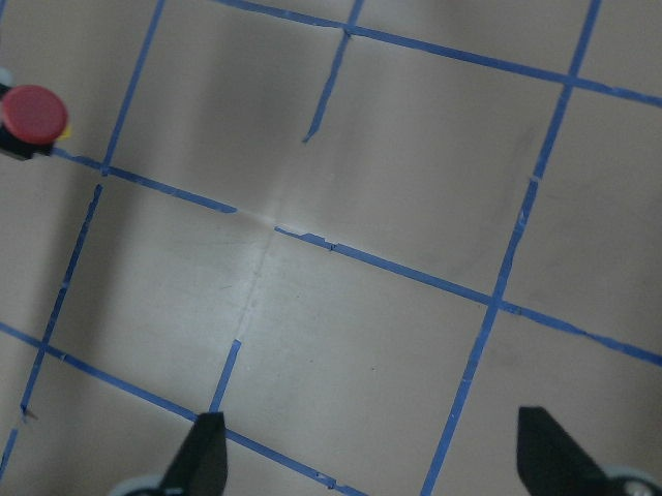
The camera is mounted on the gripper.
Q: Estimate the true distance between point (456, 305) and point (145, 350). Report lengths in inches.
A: Approx. 14.4 inches
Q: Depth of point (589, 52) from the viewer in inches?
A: Approx. 19.3 inches
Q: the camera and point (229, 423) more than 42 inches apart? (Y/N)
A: N
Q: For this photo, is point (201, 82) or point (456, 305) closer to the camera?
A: Point (456, 305)
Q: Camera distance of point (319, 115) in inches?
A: Approx. 21.5 inches
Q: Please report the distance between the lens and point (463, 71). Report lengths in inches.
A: Approx. 20.3 inches
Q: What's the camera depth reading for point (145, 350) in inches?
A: Approx. 22.5 inches
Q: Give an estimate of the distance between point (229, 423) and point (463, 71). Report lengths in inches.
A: Approx. 18.4 inches
